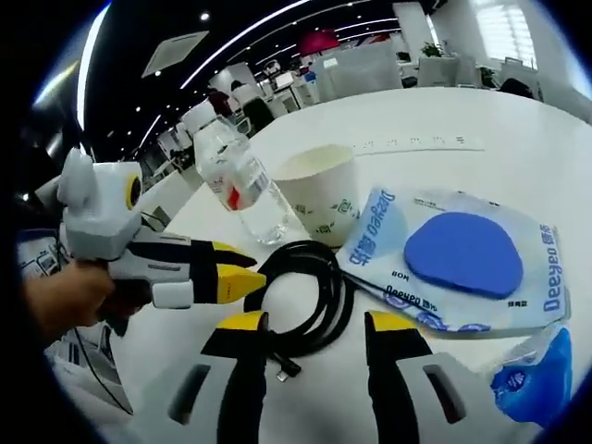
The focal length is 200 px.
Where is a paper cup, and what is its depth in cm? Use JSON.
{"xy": [315, 179], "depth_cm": 15.6}
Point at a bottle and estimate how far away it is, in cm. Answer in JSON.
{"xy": [227, 166], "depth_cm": 18.1}
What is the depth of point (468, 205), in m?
0.157
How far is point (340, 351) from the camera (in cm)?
13.3
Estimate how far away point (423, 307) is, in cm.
12.4
